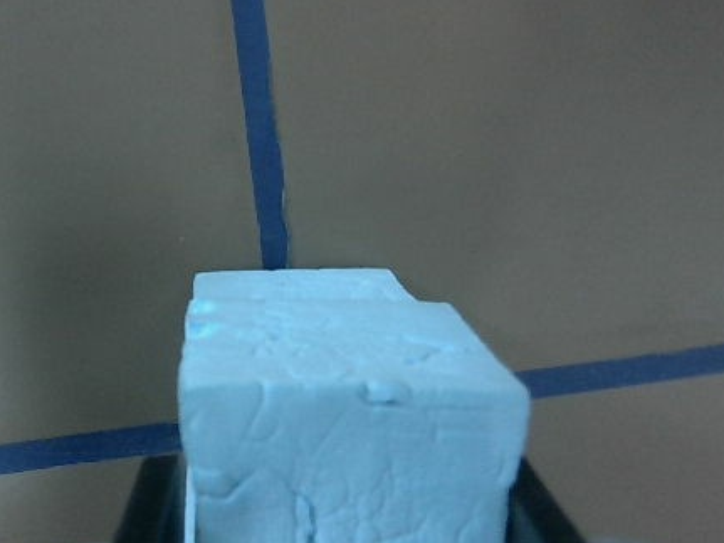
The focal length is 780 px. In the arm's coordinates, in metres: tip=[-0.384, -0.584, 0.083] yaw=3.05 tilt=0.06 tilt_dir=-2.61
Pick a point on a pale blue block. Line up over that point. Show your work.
Pale blue block: at (350, 481)
Spot straight below the gripper: (330, 492)
Offset right in the image ≈ 0.002 m
Offset up in the image ≈ 0.009 m
Image right, in the arm's axes = (cos(yaw), sin(yaw)) = (cos(3.05), sin(3.05)) = (-0.996, 0.091)
Image up, in the arm's axes = (-sin(yaw), cos(yaw)) = (-0.091, -0.996)
Move = offset right × image right + offset up × image up = 0.002 × (-0.996, 0.091) + 0.009 × (-0.091, -0.996) = (-0.003, -0.009) m
New position = tip + move = (-0.384, -0.584) + (-0.003, -0.009) = (-0.387, -0.593) m
Length of the move = √((-0.003)² + (-0.009)²) = 0.009 m
Lined up already (within 0.02 m)? 0.009 < 0.02, so yes
